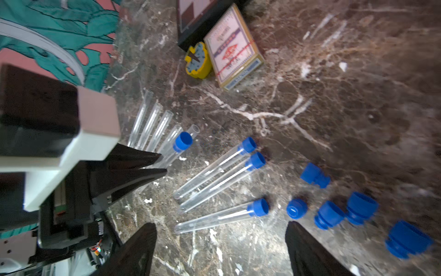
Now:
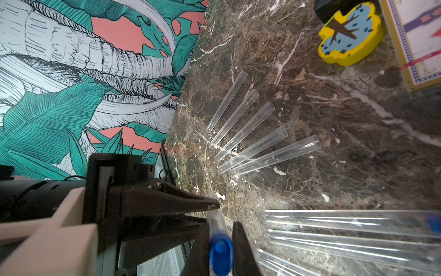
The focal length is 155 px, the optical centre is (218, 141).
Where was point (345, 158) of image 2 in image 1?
[210, 133]
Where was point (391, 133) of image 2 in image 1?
[224, 112]
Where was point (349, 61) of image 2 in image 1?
[202, 76]
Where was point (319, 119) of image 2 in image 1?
[196, 114]
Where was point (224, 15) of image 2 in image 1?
[129, 47]
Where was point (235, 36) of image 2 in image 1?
[140, 64]
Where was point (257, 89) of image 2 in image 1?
[161, 102]
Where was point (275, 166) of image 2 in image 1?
[180, 156]
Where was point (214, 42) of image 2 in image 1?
[124, 70]
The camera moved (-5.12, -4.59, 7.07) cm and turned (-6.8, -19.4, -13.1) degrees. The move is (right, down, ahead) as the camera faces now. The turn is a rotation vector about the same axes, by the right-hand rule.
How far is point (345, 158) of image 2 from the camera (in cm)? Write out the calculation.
Same point in image 1: (210, 133)
Lens distortion: small
Without the rotation = (210, 133) rotated by (6.8, 19.4, 13.1) degrees = (268, 118)
Disparity in x = 268 − 345 = -77 px
Pixels from centre = 268 − 218 = 50 px
Depth = (focal length × move right − pixels from centre × move ahead) ÷ disparity = (155 × (-5.12) − 50 × 7.07) ÷ (-77) = (-793.6 − 353.5) ÷ (-77) = -1147.1 ÷ (-77) = 14.9 cm
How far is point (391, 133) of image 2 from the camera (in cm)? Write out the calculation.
Same point in image 1: (224, 112)
Lens distortion: small
Without the rotation = (224, 112) rotated by (6.8, 19.4, 13.1) degrees = (290, 98)
Disparity in x = 290 − 391 = -101 px
Pixels from centre = 290 − 218 = 72 px
Depth = (focal length × move right − pixels from centre × move ahead) ÷ disparity = (155 × (-5.12) − 72 × 7.07) ÷ (-101) = (-793.6 − 509.04) ÷ (-101) = -1302.64 ÷ (-101) = 12.9 cm
